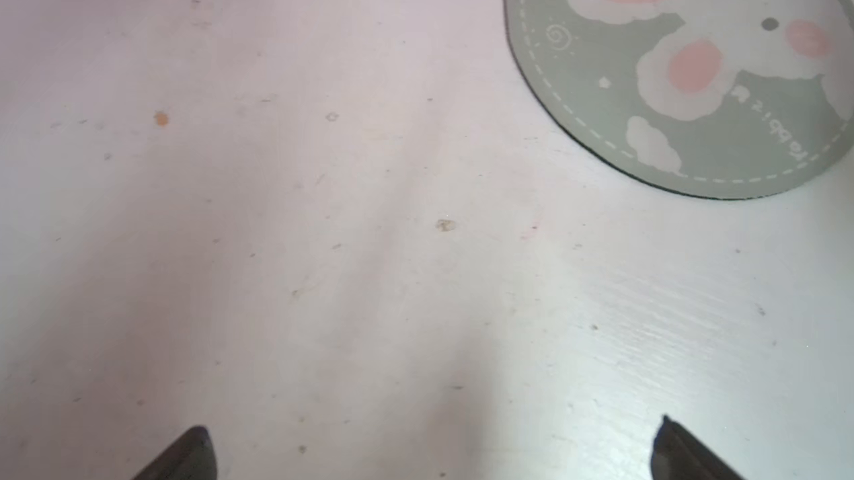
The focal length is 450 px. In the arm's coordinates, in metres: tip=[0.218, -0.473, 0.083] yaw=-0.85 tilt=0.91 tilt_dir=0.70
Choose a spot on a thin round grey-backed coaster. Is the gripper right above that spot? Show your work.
Thin round grey-backed coaster: at (689, 34)
Spot straight below the gripper: (424, 442)
Gap right in the image ≈ 0.127 m
Gap up in the image ≈ 0.166 m
Image right, in the arm's axes = (cos(yaw), sin(yaw)) = (cos(-0.85), sin(-0.85)) = (0.660, -0.751)
Image up, in the arm's axes = (-sin(yaw), cos(yaw)) = (0.751, 0.660)
Move = gap right × image right + gap up × image up = 0.127 × (0.660, -0.751) + 0.166 × (0.751, 0.660) = (0.208, 0.014) m
New position = tip + move = (0.218, -0.473) + (0.208, 0.014) = (0.426, -0.459) m
Length of the move = √(0.208² + 0.014²) = 0.208 m
Lined up (within 0.02 m)? 0.208 ≥ 0.02, so no
